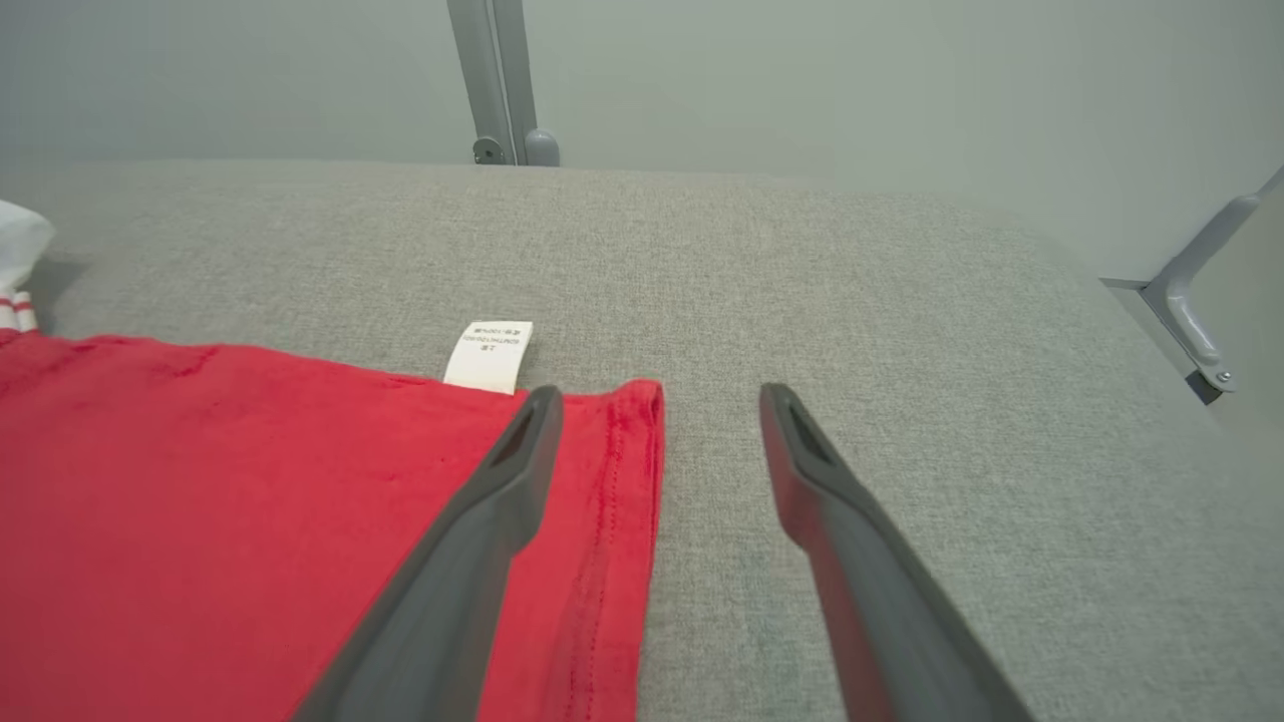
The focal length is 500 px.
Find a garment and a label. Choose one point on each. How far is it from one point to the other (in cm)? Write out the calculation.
Garment: pixel (234, 474), depth ≈ 15.8 cm
Label: pixel (488, 354), depth ≈ 18.7 cm
Offset in the image plane ≈ 8.6 cm
Depth offset = 18.7 − 15.8 = 2.9 cm
Total distance = √(offset in the image plane² + depth offset²) = √(8.6² + 2.9²) = 9.1 cm
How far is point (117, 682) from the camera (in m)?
0.12
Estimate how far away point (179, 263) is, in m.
0.23
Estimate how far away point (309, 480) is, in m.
0.16
